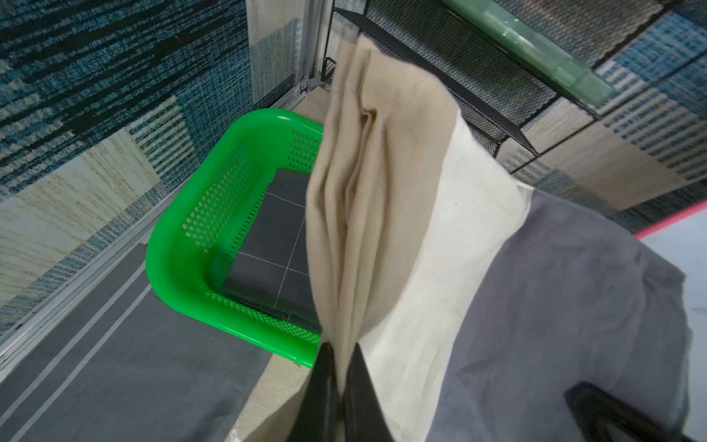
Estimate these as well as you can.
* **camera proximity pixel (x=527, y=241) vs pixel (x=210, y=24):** Pixel (x=527, y=241).
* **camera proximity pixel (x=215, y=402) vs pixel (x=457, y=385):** Pixel (x=457, y=385).
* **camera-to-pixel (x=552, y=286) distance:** 16.0 centimetres.
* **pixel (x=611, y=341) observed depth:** 14.6 centimetres.
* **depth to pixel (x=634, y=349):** 14.0 centimetres.
